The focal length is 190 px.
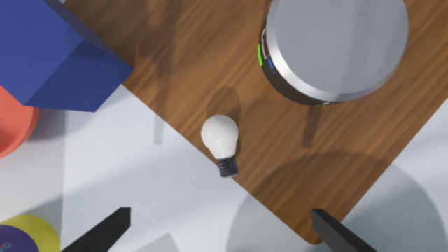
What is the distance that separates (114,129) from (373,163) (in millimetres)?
200

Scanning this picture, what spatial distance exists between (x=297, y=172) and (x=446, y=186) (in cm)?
11.7

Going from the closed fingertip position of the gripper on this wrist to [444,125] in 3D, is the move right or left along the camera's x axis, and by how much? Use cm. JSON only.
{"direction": "right", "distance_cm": 17.1}

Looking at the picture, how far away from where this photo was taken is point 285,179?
143 mm

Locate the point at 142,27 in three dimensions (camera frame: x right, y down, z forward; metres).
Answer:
(-0.061, -0.075, 0.142)

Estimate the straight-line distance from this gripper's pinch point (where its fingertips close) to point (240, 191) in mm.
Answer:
40

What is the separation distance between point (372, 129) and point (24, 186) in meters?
0.270

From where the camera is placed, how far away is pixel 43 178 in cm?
14.3

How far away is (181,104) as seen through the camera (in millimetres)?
143

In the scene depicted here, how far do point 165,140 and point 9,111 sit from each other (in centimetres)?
11.7

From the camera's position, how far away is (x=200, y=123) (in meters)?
0.143

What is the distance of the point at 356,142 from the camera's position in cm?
14.3

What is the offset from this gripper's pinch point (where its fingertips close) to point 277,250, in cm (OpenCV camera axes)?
(4.3, 4.4, 3.8)

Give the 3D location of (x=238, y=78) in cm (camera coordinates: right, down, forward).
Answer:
(1.1, -3.7, 14.3)

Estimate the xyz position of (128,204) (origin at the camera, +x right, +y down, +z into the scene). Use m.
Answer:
(-0.073, 0.060, 0.144)

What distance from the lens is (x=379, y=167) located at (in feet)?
0.470

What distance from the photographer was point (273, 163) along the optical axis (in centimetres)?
14.3

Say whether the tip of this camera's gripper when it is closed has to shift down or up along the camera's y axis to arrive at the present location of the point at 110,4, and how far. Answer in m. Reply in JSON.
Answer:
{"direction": "up", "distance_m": 0.144}

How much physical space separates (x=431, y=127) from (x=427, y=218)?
71 mm

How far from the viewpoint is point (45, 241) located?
0.442 ft

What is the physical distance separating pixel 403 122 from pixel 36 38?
0.781 feet

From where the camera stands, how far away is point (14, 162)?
0.470 ft
